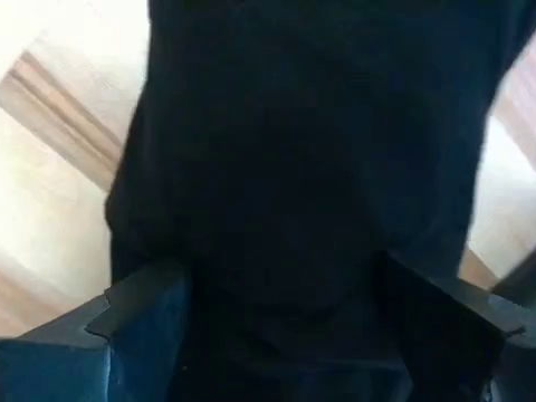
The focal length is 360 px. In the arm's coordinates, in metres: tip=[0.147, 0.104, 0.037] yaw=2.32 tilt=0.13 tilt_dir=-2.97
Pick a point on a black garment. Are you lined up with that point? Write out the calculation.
Black garment: pixel (300, 163)
Where the gripper would land: (282, 263)
Gap right in the image ≈ 0.005 m
Gap up in the image ≈ 0.030 m
Image right, in the arm's axes = (cos(yaw), sin(yaw)) = (cos(2.32), sin(2.32)) = (-0.681, 0.732)
Image up, in the arm's axes = (-sin(yaw), cos(yaw)) = (-0.732, -0.681)
Move = gap right × image right + gap up × image up = 0.005 × (-0.681, 0.732) + 0.030 × (-0.732, -0.681) = (-0.025, -0.017) m
Target = tip + move = (0.147, 0.104) + (-0.025, -0.017) = (0.122, 0.087) m
Length of the move = √((-0.025)² + (-0.017)²) = 0.030 m
Lined up (within 0.02 m)? 0.030 ≥ 0.02, so no
